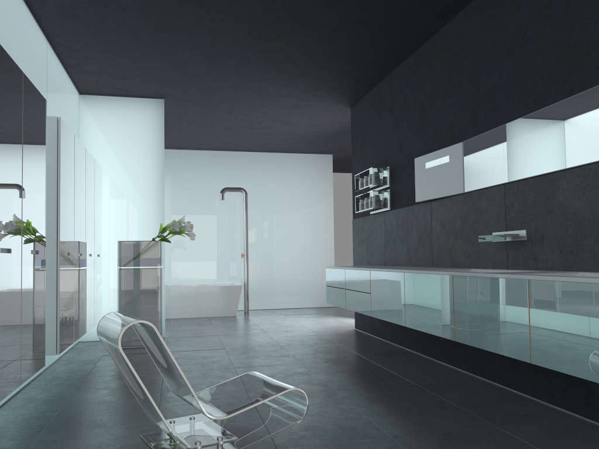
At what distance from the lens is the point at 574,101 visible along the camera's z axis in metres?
3.85

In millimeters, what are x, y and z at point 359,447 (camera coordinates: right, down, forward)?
(383, 1354, 3314)

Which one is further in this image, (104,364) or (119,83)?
(119,83)

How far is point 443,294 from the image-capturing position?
14.3 feet

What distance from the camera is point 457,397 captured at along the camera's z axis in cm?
444

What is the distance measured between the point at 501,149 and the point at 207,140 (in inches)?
301

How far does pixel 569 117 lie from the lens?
3.91m

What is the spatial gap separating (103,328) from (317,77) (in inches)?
206

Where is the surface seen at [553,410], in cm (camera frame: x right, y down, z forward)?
(198, 136, 405)

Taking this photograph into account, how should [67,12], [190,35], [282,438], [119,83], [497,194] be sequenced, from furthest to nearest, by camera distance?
1. [119,83]
2. [190,35]
3. [67,12]
4. [497,194]
5. [282,438]

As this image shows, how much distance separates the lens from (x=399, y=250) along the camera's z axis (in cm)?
697

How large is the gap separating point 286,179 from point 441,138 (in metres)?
6.98

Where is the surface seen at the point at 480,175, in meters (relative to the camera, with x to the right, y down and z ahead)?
(1.77, -0.59, 5.06)

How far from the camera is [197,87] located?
25.4 ft

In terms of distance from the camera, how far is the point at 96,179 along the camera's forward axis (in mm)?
7030

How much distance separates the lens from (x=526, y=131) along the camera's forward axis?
4.40 m

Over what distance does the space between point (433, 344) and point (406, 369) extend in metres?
0.70

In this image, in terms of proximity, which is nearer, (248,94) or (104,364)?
(104,364)

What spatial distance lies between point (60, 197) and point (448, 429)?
390 centimetres

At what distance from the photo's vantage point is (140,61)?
263 inches

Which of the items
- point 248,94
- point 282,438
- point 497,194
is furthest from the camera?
point 248,94

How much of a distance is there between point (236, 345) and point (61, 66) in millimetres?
4393

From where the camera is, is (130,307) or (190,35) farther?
(130,307)
